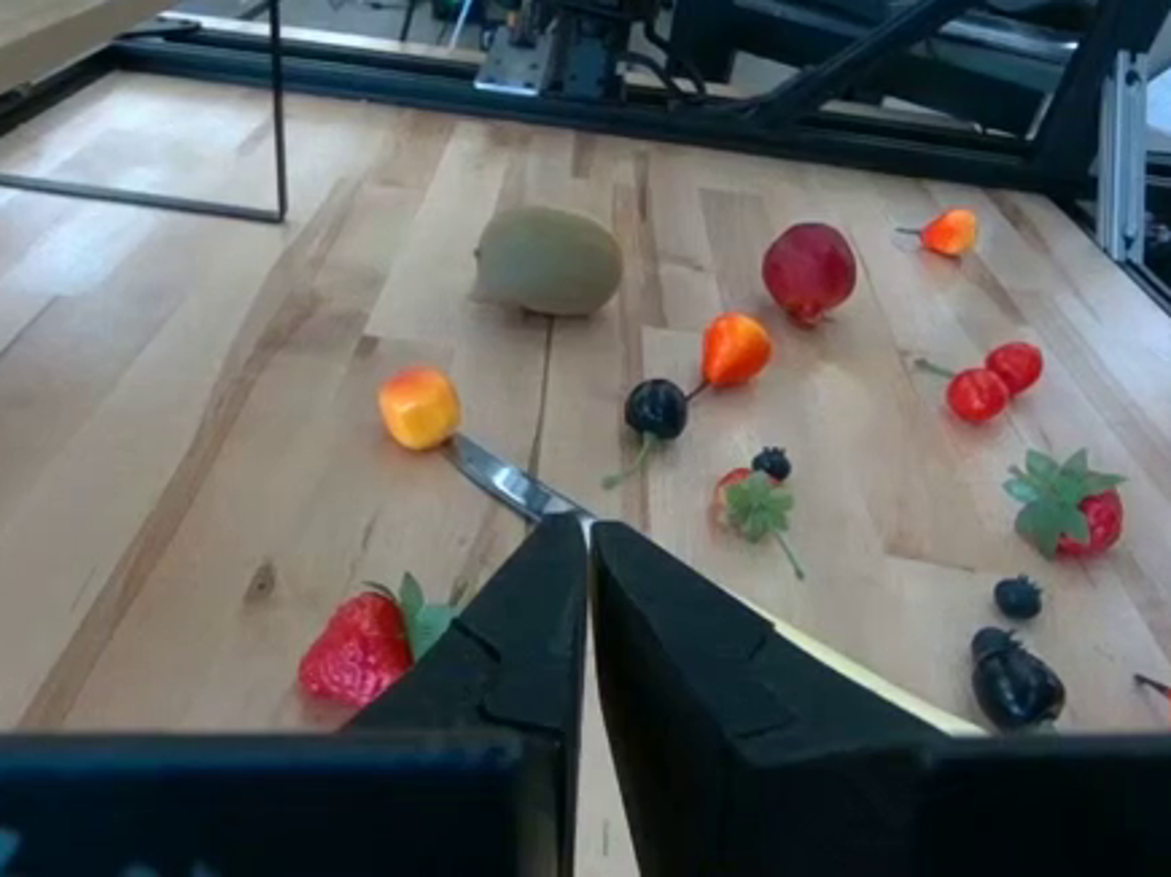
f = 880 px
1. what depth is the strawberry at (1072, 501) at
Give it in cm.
32.2 cm or so.
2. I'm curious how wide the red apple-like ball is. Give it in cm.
Best guess: 4.6 cm.
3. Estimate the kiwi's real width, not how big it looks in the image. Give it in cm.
About 7.0 cm across.
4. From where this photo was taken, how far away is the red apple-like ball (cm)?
44.0 cm or so.
